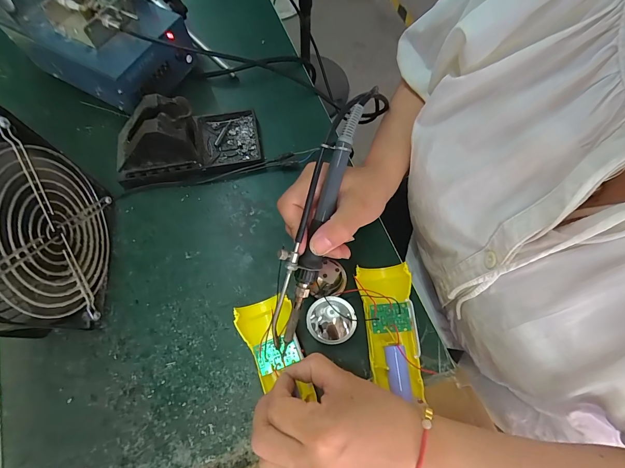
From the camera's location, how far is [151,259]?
317 millimetres

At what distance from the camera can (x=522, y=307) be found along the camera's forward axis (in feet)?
0.714

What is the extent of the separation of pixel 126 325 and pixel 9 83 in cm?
31.6

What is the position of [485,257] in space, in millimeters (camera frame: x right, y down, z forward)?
(131, 18, 237)

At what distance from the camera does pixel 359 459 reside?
0.622 feet

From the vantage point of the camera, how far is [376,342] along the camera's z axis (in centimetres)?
27.7

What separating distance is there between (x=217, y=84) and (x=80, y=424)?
0.381 metres

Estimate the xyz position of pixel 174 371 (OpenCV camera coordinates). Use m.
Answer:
(-0.126, 0.125, 0.284)

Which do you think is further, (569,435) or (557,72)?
(569,435)

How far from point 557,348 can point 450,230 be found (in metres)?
0.107

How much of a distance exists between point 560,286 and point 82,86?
1.547 ft

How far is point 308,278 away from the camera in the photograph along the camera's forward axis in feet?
0.816

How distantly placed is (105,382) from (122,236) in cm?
13.8

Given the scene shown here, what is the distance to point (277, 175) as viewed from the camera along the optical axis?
0.365 m

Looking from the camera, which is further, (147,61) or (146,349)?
(147,61)

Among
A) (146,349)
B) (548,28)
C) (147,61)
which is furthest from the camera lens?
(147,61)

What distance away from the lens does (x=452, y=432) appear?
20.0cm

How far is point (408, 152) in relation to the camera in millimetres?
295

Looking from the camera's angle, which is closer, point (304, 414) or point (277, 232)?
point (304, 414)

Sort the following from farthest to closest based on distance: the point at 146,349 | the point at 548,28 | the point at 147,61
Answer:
1. the point at 147,61
2. the point at 146,349
3. the point at 548,28

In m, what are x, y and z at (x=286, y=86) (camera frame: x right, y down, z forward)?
(-0.033, -0.188, 0.399)

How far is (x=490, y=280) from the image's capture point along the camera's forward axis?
232 mm

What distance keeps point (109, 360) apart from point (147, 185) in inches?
6.94
